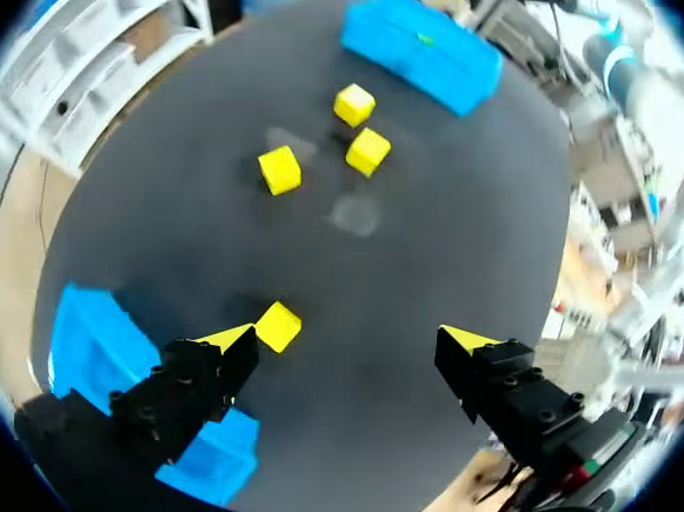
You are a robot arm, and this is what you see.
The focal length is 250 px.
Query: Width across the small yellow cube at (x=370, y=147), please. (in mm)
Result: 33 millimetres
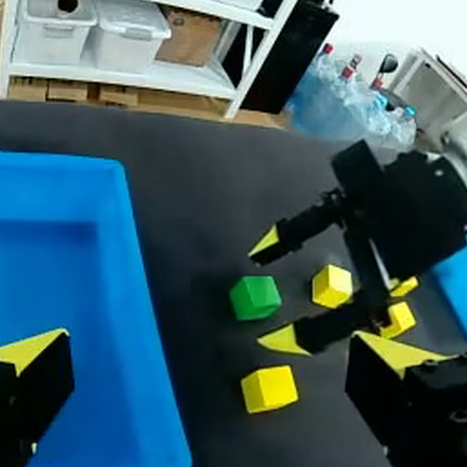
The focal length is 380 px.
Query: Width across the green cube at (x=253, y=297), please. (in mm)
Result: 41 millimetres
